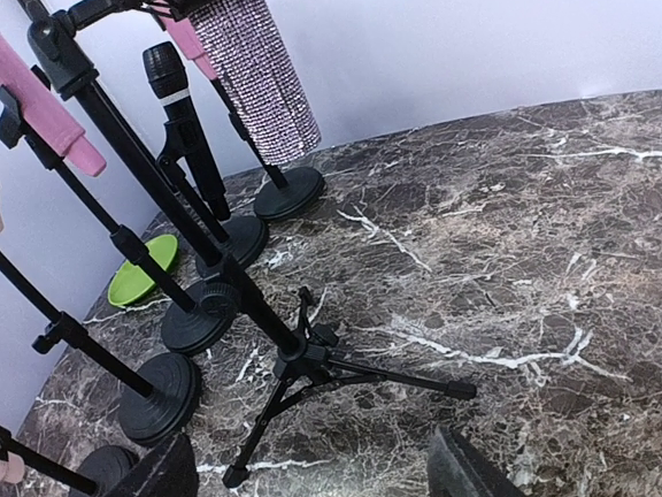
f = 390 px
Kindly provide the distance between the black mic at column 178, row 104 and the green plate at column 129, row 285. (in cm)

It's about 32.5cm.

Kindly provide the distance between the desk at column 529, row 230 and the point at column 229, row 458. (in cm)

It's about 33.1cm.

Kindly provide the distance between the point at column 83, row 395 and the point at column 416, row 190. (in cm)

It's about 51.2cm.

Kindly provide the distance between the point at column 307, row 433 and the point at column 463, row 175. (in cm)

It's about 31.6cm.

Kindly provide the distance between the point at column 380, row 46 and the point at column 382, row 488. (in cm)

It's about 52.2cm.

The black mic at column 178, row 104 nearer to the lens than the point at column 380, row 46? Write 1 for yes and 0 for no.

1

